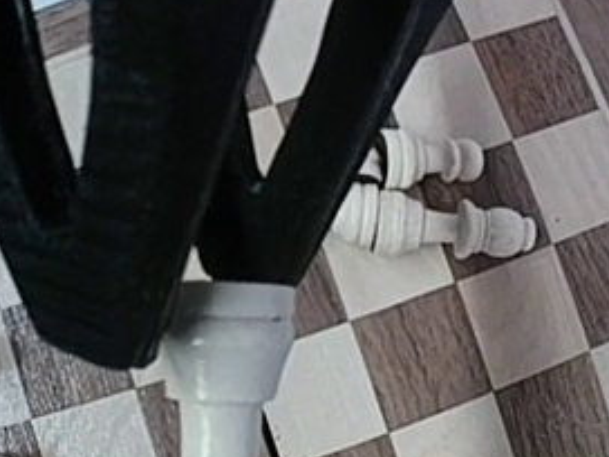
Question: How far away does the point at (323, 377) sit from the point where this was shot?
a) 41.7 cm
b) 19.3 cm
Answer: b) 19.3 cm

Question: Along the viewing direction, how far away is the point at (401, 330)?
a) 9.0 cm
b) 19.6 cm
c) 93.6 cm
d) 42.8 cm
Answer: b) 19.6 cm

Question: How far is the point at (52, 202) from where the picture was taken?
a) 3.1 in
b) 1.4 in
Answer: a) 3.1 in

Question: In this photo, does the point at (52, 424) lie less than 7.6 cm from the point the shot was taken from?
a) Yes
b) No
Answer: b) No

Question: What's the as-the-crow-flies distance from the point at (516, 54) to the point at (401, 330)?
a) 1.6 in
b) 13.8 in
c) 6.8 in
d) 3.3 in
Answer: d) 3.3 in

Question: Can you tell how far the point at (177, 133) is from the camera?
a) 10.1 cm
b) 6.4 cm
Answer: b) 6.4 cm

